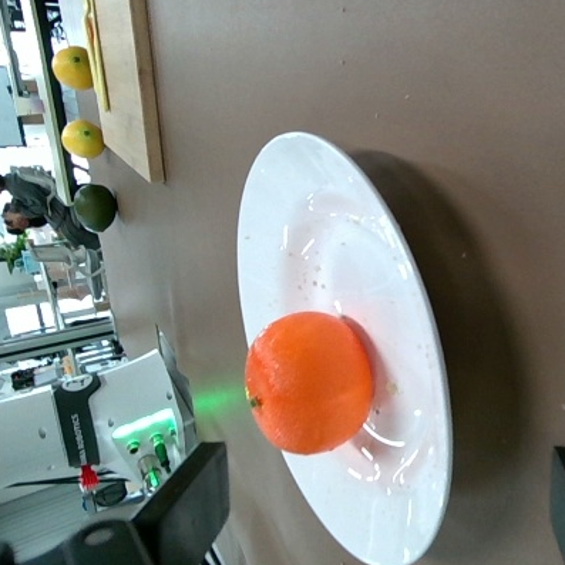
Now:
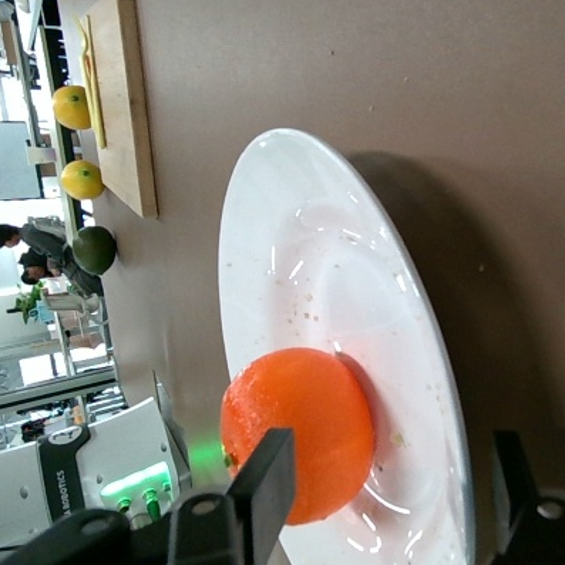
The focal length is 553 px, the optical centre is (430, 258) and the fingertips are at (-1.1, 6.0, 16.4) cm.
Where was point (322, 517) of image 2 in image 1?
[330, 448]
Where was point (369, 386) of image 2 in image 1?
[369, 344]
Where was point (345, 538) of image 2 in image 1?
[346, 468]
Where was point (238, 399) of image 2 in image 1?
[262, 353]
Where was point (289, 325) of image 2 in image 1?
[299, 291]
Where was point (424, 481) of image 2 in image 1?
[413, 421]
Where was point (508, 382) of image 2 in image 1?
[482, 345]
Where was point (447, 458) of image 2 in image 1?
[433, 403]
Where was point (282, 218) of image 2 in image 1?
[295, 202]
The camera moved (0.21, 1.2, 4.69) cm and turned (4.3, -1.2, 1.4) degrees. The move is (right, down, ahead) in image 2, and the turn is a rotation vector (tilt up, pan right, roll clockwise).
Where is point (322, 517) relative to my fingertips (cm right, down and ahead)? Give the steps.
Match in image 1: (330, 448)
Lens distortion: small
Corrected for the turn = (330, 448) rotated by (-4.3, 1.2, -1.4) degrees = (344, 497)
Parallax in x = 344 − 322 = 22 px
Pixels from centre = 344 − 430 = -86 px
Depth = (focal length × move right − pixels from centre × move ahead) / parallax = (553 × 0.21 − (-86) × 4.69) / 22 = (116.13 − (-403.34)) / 22 = 519.47 / 22 = 23.6 cm
Right of the camera ≈ -4.7 cm
Down from the camera ≈ 11.2 cm
Offset = (right, down, depth) − fingertips = (-4.7, 11.2, 23.6) − (-1.1, 6.0, 16.4) = (-3.6, 5.2, 7.2) cm
Is that point where the fingertips would close? no
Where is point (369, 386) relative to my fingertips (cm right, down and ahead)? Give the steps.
Match in image 1: (369, 344)
Lens distortion: small
Corrected for the turn = (369, 344) rotated by (-4.3, 1.2, -1.4) degrees = (383, 388)
Parallax in x = 383 − 369 = 14 px
Pixels from centre = 383 − 430 = -47 px
Depth = (focal length × move right − pixels from centre × move ahead) / parallax = (553 × 0.21 − (-47) × 4.69) / 14 = (116.13 − (-220.43)) / 14 = 336.56 / 14 = 24.0 cm
Right of the camera = (x − centre x) × depth / focal length = (369 − 430) × 24.0 / 553 = -2.6 cm
Down from the camera = (y − centre y) × depth / focal length = (386 − 258) × 24.0 / 553 = 5.6 cm
Offset = (right, down, depth) − fingertips = (-2.6, 5.6, 24.0) − (-1.1, 6.0, 16.4) = (-1.5, -0.4, 7.6) cm
Is that point where the fingertips would close? no
